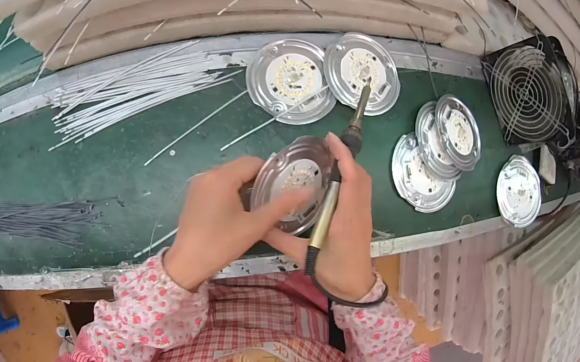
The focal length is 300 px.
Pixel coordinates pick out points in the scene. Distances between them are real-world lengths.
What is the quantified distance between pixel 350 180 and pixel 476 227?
0.255m

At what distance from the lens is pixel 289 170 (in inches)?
10.58

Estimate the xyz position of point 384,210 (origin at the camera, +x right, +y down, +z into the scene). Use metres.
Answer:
(0.115, 0.034, 0.343)

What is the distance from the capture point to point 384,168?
34.6 cm

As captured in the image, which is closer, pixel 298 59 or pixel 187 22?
pixel 187 22

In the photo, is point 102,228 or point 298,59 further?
point 298,59

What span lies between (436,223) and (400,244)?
0.212ft

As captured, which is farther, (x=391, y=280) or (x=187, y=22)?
(x=391, y=280)

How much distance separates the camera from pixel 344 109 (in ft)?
1.103

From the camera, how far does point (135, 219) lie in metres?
0.290

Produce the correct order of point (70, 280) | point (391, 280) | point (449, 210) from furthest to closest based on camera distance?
point (391, 280)
point (449, 210)
point (70, 280)

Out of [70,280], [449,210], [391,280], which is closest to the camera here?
[70,280]

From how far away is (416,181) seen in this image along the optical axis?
0.351 m

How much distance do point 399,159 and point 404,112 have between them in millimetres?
65

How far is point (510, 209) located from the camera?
1.228 ft

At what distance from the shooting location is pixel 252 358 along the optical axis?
0.238 metres

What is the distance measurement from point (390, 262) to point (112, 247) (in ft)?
3.789

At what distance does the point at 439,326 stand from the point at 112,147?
42.84 inches

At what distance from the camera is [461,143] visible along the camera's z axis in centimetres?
35.8

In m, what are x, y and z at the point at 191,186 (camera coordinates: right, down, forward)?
(-0.080, 0.004, 0.232)

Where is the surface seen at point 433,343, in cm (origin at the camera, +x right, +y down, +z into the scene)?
(77.5, 83.3, 124.2)

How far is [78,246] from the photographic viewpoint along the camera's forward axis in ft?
0.886

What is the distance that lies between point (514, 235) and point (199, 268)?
775 mm
